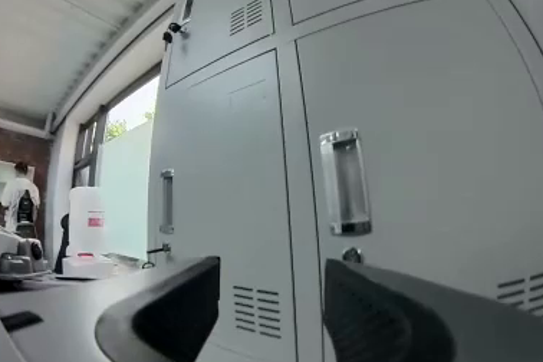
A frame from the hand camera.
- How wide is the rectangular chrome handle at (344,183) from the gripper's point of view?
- about 4.0 cm
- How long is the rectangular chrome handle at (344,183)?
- about 10.9 cm
